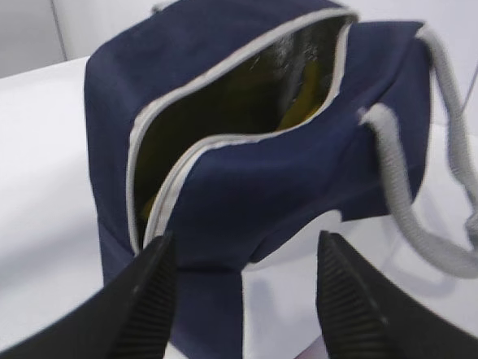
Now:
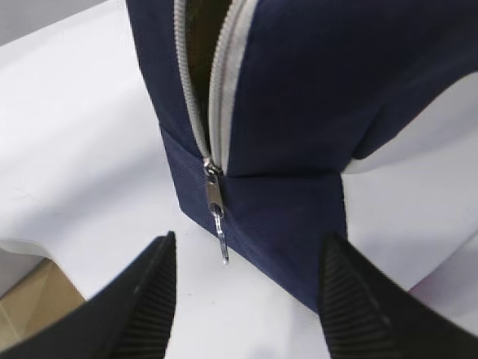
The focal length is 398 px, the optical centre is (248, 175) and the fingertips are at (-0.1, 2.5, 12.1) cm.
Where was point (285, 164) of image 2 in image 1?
[200, 264]
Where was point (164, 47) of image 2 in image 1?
[115, 174]
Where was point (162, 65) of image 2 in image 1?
[110, 182]
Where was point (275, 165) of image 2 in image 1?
[192, 264]
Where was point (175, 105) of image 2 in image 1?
[117, 213]
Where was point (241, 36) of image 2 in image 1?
[175, 190]
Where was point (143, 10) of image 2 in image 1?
[101, 144]
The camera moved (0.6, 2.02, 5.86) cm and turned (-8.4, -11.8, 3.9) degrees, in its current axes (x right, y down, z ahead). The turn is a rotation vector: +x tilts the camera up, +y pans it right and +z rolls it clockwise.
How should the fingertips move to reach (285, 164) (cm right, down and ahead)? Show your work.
Same point in image 1: (200, 264)
Lens distortion: small
With the camera's turn undone = (200, 264) rotated by (8.4, 11.8, -3.9) degrees = (287, 204)
Shift in y = 204 - 164 = 40 px
Pixels from centre = 204 - 175 = 29 px
Depth = (focal length * move down - pixels from centre * move ahead) / shift = (398 * 2.02 - 29 * 5.86) / 40 = (803.96 - 169.94) / 40 = 634.02 / 40 = 15.9 cm
Right of the camera = (x - centre x) * depth / focal length = (285 - 248) * 15.9 / 398 = 1.5 cm
Down from the camera = (y - centre y) * depth / focal length = (164 - 175) * 15.9 / 398 = -0.4 cm
From the fingertips = (right, down, depth) - fingertips = (1.5, -0.4, 15.9) - (-0.1, 2.5, 12.1) = (1.6, -2.9, 3.8) cm
Between the fingers? no
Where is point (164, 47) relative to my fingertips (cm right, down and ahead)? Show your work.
Same point in image 1: (115, 174)
Lens distortion: small
With the camera's turn undone = (115, 174) rotated by (8.4, 11.8, -3.9) degrees = (199, 122)
Shift in y = 122 - 47 = 75 px
Pixels from centre = 122 - 175 = -53 px
Depth = (focal length * move down - pixels from centre * move ahead) / shift = (398 * 2.02 - (-53) * 5.86) / 75 = (803.96 - (-310.58)) / 75 = 1114.54 / 75 = 14.9 cm
Right of the camera = (x - centre x) * depth / focal length = (164 - 248) * 14.9 / 398 = -3.1 cm
Down from the camera = (y - centre y) * depth / focal length = (47 - 175) * 14.9 / 398 = -4.8 cm
From the fingertips = (right, down, depth) - fingertips = (-3.1, -4.8, 14.9) - (-0.1, 2.5, 12.1) = (-3.0, -7.3, 2.8) cm
Between the fingers? no
